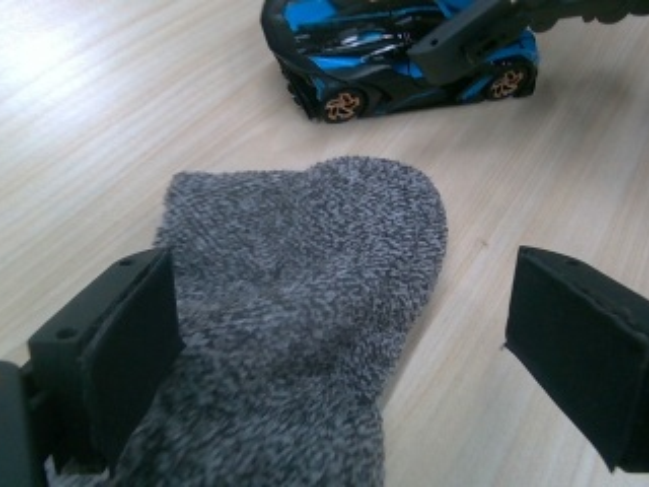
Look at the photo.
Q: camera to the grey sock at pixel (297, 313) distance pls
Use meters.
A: Looks like 0.141 m.
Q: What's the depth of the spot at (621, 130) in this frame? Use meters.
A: That's 0.242 m.
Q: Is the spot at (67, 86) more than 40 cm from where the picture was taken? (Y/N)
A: N.
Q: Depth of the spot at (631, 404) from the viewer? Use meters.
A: Close to 0.064 m.
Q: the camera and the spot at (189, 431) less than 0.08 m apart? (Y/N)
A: N.
